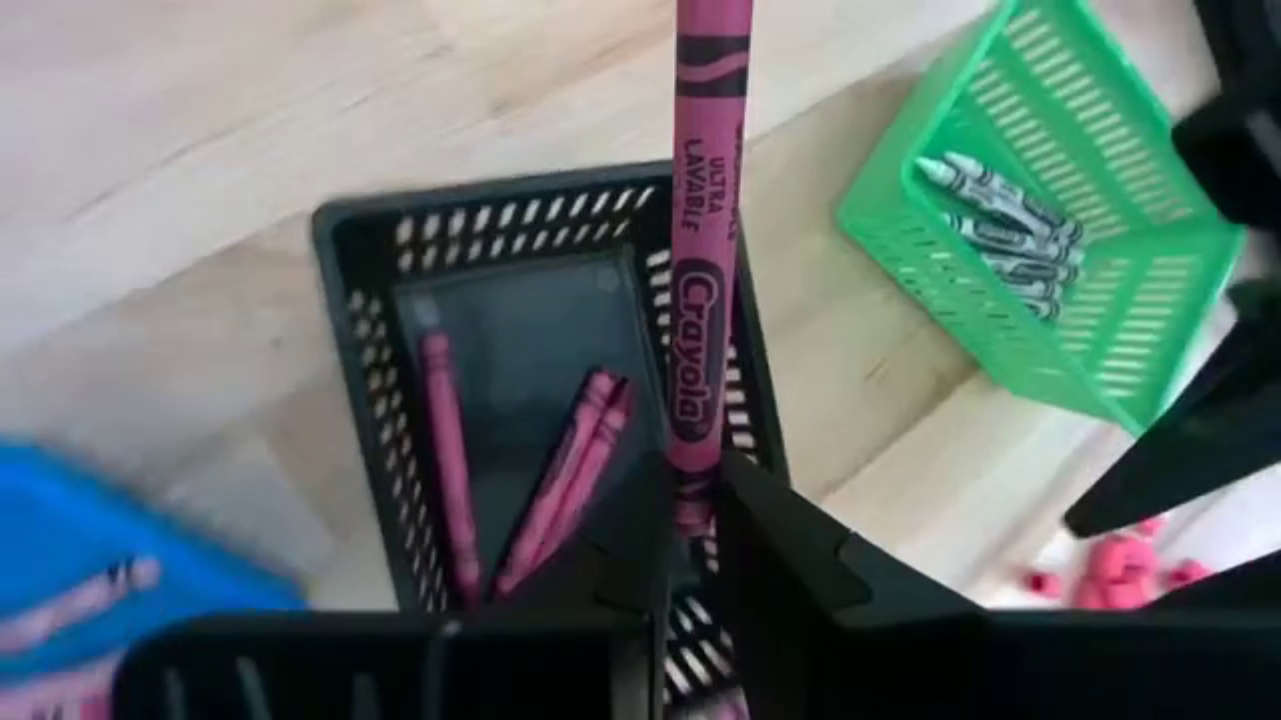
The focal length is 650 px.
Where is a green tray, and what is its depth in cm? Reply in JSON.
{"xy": [1033, 101], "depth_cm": 27.7}
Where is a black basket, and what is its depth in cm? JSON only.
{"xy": [535, 253], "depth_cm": 21.2}
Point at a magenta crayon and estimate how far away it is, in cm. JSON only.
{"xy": [691, 457], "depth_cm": 10.2}
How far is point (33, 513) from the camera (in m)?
0.168
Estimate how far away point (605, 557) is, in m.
0.068
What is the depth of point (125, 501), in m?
0.176
